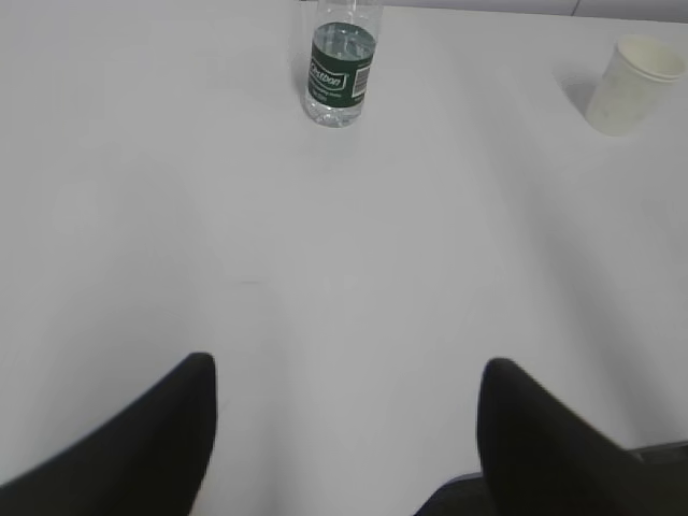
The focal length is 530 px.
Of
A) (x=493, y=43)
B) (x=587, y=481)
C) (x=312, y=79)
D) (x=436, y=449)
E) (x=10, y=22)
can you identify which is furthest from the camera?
(x=493, y=43)

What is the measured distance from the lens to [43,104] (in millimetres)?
481

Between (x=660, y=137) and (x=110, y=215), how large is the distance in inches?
22.40

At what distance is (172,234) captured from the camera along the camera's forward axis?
1.355 ft

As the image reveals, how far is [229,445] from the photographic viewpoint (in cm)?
32.2

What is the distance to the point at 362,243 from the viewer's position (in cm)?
43.5

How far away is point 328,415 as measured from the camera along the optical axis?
342 mm

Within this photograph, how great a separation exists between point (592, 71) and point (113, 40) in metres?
0.555

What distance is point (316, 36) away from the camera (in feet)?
1.526

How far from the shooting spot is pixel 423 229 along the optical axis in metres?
0.454

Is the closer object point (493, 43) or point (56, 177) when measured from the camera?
point (56, 177)

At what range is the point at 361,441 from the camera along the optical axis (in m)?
0.335

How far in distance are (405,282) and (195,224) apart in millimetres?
174

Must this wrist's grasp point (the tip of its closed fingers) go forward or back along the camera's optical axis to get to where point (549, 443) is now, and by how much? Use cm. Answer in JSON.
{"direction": "back", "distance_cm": 3.5}

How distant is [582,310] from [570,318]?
1.5 centimetres

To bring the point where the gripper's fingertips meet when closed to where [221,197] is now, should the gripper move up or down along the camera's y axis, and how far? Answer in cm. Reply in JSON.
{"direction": "up", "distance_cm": 6.8}

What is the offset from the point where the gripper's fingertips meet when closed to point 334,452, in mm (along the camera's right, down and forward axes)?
(-8, 99, 208)

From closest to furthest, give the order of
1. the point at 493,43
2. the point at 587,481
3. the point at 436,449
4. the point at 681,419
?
the point at 587,481 → the point at 436,449 → the point at 681,419 → the point at 493,43

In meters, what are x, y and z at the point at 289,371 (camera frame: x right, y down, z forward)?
(-0.037, 0.089, 0.357)

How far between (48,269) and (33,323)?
0.142 feet

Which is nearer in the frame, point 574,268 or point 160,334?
point 160,334

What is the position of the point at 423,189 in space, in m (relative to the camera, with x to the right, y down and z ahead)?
(0.073, -0.046, 0.485)

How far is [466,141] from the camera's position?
53.8cm

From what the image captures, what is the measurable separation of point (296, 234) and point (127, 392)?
0.557 feet

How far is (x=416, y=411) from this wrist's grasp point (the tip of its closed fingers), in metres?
0.250

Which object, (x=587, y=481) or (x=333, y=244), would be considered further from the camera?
(x=333, y=244)

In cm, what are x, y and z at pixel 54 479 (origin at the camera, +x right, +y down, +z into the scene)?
(-3.9, 3.2, 7.1)
